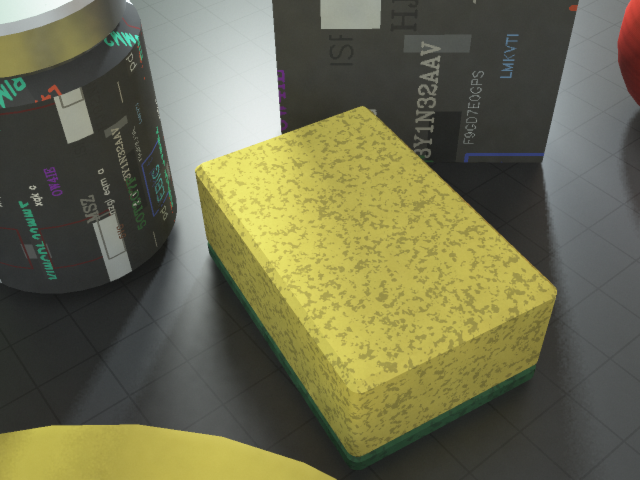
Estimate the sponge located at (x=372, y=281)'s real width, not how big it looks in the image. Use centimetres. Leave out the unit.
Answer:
7.1
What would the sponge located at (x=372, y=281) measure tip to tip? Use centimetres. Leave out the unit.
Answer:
10.1
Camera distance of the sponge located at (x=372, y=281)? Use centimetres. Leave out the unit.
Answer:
20.6
